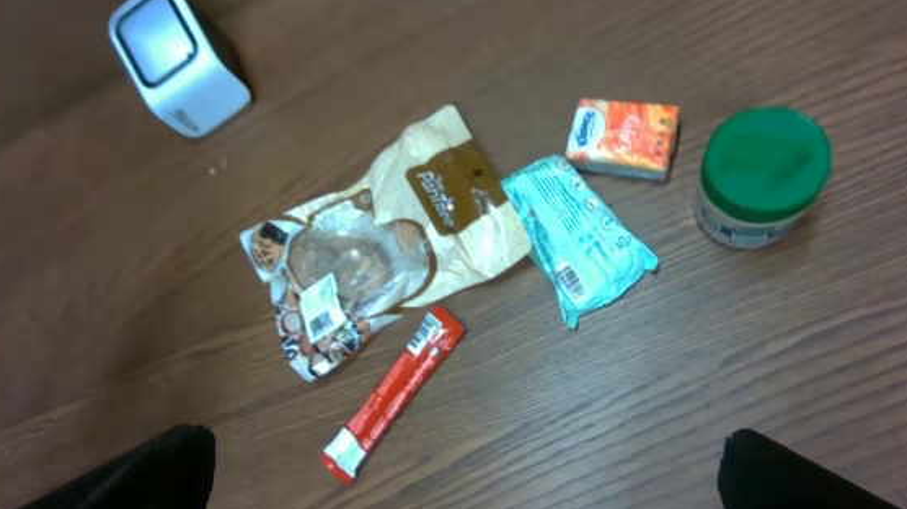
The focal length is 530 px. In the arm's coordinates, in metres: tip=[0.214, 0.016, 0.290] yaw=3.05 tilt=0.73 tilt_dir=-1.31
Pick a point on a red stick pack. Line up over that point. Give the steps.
Red stick pack: pixel (439, 330)
Spot straight below the gripper: (600, 410)
Gap right in the picture ≈ -0.121 m
Gap up in the picture ≈ 0.059 m
Picture right, in the arm's axes = (cos(yaw), sin(yaw)) = (cos(3.05), sin(3.05)) = (-0.996, 0.091)
Picture up, in the arm's axes = (-sin(yaw), cos(yaw)) = (-0.091, -0.996)
Move = gap right * picture right + gap up * picture up = -0.121 * (-0.996, 0.091) + 0.059 * (-0.091, -0.996) = (0.115, -0.070) m
Target = tip + move = (0.214, 0.016) + (0.115, -0.070) = (0.329, -0.054) m
Distance to move = sqrt(0.115^2 + (-0.070)^2) = 0.135 m
Already lined up (within 0.02 m)? 0.135 >= 0.02, so no
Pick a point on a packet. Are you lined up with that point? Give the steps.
Packet: pixel (592, 256)
Spot straight below the gripper: (600, 410)
Gap right in the picture ≈ 0.001 m
Gap up in the picture ≈ 0.107 m
Picture right, in the arm's axes = (cos(yaw), sin(yaw)) = (cos(3.05), sin(3.05)) = (-0.996, 0.091)
Picture up, in the arm's axes = (-sin(yaw), cos(yaw)) = (-0.091, -0.996)
Move = gap right * picture right + gap up * picture up = 0.001 * (-0.996, 0.091) + 0.107 * (-0.091, -0.996) = (-0.011, -0.106) m
Target = tip + move = (0.214, 0.016) + (-0.011, -0.106) = (0.203, -0.090) m
Distance to move = sqrt((-0.011)^2 + (-0.106)^2) = 0.107 m
Lined up (within 0.02 m)? 0.107 >= 0.02, so no
